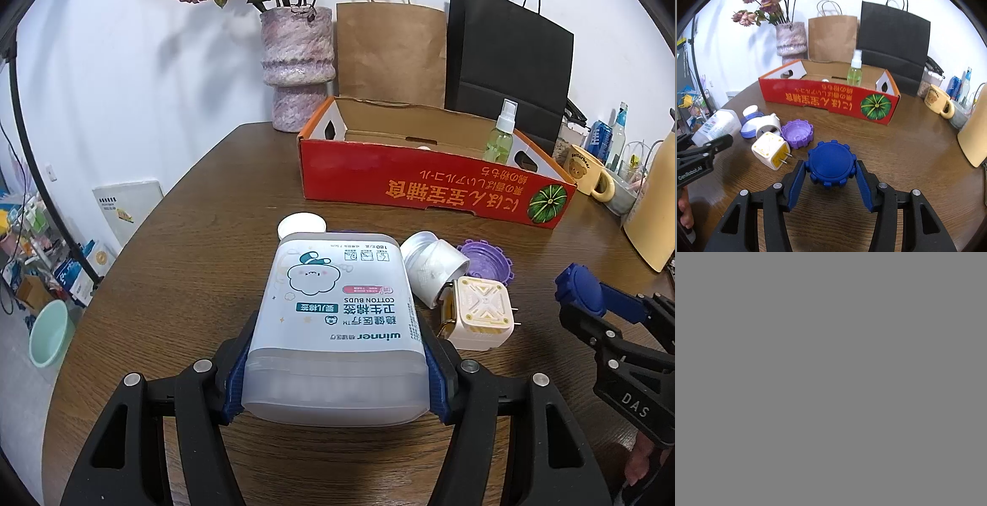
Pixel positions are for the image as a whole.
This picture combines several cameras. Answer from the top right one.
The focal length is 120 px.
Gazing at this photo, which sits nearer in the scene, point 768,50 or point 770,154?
point 770,154

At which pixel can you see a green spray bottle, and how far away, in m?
(854, 72), 0.229 m

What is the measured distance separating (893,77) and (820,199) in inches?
16.60

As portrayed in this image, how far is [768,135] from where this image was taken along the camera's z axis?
0.513ft

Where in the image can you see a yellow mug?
(936,100)

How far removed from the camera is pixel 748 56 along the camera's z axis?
0.516 meters

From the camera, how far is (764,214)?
44mm

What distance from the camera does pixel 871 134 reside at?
0.209m

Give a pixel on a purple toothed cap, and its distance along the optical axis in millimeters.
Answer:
[797,133], 183 millimeters

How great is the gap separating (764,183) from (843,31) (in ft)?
1.640

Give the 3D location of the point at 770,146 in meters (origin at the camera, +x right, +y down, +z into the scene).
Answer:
(-0.080, 0.019, 0.143)

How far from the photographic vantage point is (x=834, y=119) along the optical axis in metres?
0.236

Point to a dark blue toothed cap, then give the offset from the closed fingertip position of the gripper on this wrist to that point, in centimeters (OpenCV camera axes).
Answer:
(830,160), offset (-0.1, -0.8, -1.7)

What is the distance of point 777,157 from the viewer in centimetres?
14.5

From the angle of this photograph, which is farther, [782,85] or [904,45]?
[904,45]

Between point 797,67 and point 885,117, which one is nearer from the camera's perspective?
point 885,117

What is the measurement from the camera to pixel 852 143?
193 millimetres

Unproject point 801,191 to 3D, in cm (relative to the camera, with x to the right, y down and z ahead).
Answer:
(-3.6, 7.5, 13.4)

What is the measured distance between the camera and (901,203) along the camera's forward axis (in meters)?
0.058

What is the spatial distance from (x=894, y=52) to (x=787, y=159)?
431mm

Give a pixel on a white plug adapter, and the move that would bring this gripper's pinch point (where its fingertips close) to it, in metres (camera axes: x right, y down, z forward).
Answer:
(769, 151), offset (-0.078, -0.011, 0.008)

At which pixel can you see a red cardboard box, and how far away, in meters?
[828, 98], 0.229 meters

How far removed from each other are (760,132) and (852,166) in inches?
5.66
